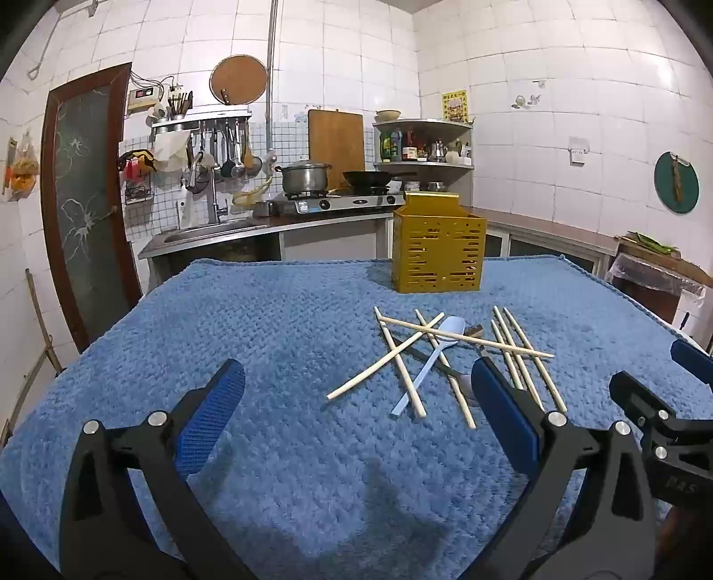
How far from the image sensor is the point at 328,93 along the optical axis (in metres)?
1.573

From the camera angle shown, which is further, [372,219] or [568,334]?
[372,219]

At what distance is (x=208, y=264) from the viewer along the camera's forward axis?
1.931 feet

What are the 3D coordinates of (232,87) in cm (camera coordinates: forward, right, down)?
(120.8, -73.9, -117.6)

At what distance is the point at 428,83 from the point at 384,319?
2413 mm

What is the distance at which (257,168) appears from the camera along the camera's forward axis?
1.467 metres

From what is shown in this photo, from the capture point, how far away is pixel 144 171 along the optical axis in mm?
1072

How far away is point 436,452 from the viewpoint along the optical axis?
17.4 cm

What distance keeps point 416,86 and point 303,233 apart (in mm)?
1837

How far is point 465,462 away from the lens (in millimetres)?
161

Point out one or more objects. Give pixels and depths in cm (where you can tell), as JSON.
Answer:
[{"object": "yellow slotted utensil holder", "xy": [439, 252], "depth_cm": 43.2}, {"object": "light blue plastic spoon", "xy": [434, 357], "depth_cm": 27.2}, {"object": "pot", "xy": [305, 176], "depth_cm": 130.2}, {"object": "sink", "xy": [209, 229]}, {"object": "blue towel", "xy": [267, 357], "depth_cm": 29.1}, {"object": "corner shelf", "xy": [423, 142], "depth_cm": 185.3}]

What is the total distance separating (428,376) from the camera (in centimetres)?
25.8

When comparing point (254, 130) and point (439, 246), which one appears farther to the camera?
point (254, 130)

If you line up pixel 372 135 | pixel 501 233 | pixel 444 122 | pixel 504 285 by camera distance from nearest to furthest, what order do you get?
pixel 504 285
pixel 501 233
pixel 444 122
pixel 372 135

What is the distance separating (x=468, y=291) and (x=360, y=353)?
0.846 ft

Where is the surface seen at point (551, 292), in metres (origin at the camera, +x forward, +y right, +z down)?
(0.440, 0.382, 0.016)

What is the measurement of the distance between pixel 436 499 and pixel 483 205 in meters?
2.052

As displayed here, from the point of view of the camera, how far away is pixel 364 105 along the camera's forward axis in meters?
1.751
